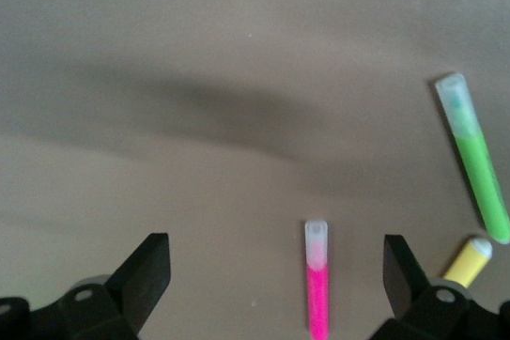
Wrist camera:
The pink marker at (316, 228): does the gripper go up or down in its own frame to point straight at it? down
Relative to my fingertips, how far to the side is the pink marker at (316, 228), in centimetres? right 2.2 cm
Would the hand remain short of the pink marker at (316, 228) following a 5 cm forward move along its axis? yes
